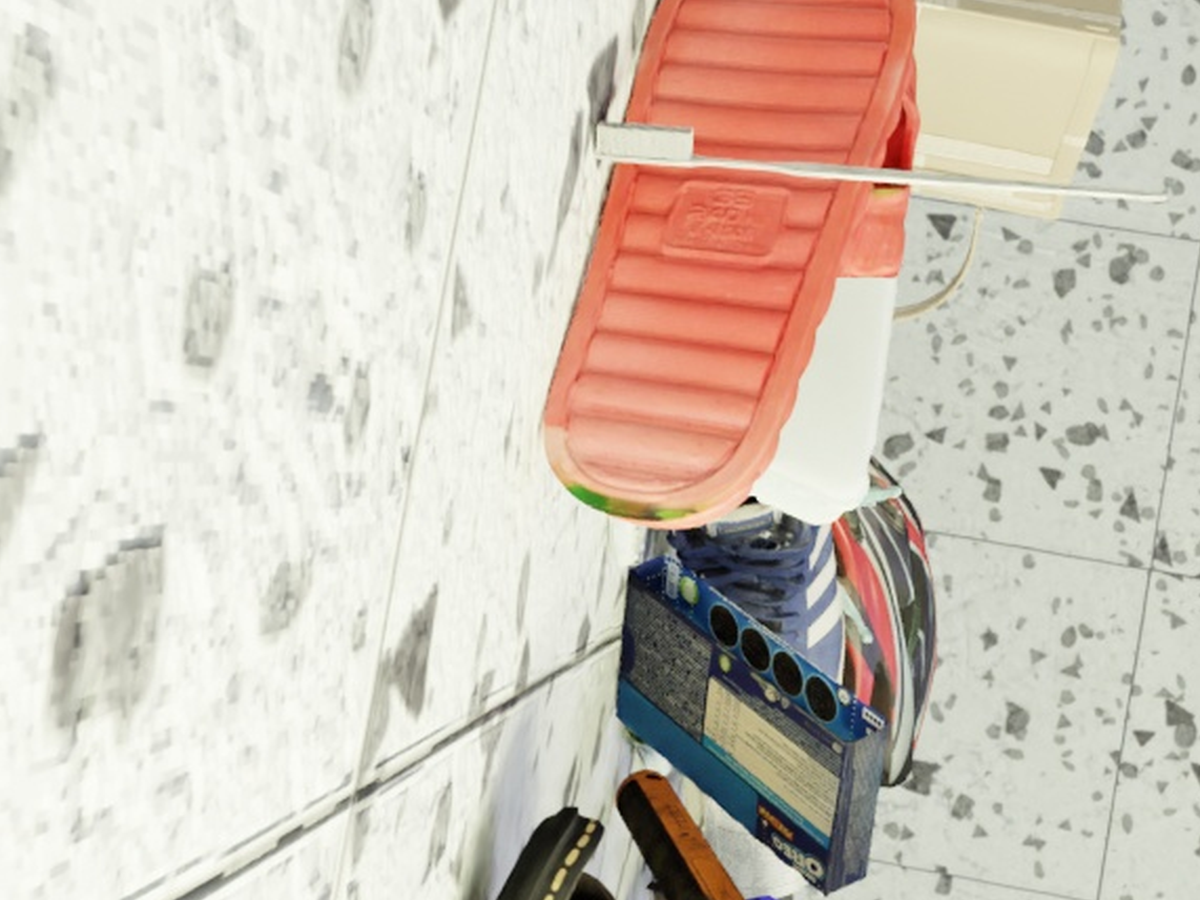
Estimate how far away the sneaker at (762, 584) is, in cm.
95.8
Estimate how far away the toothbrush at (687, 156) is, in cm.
60.9
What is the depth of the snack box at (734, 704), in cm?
83.2
